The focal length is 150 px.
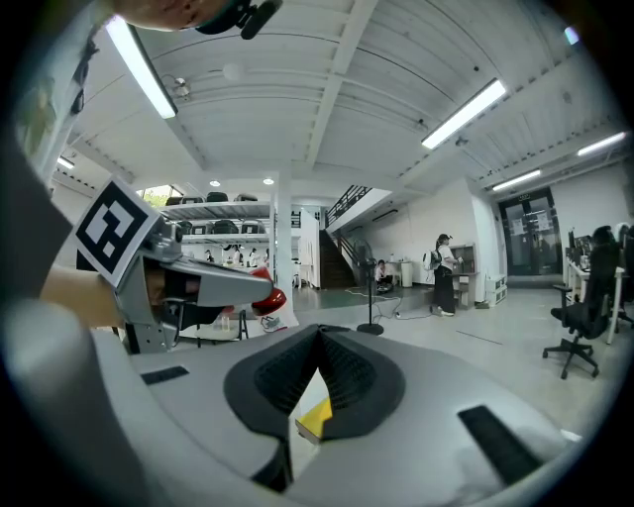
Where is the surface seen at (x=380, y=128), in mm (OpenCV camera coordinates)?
(900, -1732, 1677)

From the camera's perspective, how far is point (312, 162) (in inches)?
89.49

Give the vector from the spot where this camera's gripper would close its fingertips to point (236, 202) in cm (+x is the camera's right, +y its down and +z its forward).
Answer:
(-105.8, -67.5, 166.1)

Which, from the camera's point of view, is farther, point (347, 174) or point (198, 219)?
point (347, 174)

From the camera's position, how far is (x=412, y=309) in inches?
109.43

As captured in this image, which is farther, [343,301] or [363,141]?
[343,301]

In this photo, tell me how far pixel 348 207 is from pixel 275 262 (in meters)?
4.616

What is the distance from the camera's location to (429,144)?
1368 millimetres

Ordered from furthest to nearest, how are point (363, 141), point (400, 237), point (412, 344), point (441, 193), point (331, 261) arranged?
point (331, 261), point (400, 237), point (441, 193), point (363, 141), point (412, 344)

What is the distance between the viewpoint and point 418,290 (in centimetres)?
327.9

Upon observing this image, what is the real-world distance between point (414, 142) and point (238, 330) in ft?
11.422

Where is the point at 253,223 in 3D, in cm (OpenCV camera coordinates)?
(-89.3, -36.9, 195.6)

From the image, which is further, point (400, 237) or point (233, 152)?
point (400, 237)

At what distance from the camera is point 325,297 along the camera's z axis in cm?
332.2

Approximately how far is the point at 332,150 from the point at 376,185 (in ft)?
3.997

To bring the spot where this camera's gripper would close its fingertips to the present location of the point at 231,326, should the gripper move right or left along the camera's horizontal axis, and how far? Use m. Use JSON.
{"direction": "left", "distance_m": 0.856}

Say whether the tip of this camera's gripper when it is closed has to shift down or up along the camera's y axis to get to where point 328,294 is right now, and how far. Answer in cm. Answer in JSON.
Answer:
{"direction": "down", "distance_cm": 106.3}

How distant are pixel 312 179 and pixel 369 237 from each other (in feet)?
14.165

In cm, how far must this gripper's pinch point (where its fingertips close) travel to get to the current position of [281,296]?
6.6

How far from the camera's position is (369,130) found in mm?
1739

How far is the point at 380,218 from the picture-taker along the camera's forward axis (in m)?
4.887

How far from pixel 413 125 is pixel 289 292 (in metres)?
3.083

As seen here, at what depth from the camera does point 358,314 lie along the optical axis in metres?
2.561

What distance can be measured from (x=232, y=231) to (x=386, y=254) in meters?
4.998

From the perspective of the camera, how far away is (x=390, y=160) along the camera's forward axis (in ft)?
7.861

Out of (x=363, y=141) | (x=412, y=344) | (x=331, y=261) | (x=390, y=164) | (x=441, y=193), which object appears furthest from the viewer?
(x=331, y=261)

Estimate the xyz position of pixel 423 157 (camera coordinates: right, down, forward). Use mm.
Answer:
(1976, -1718, 2173)
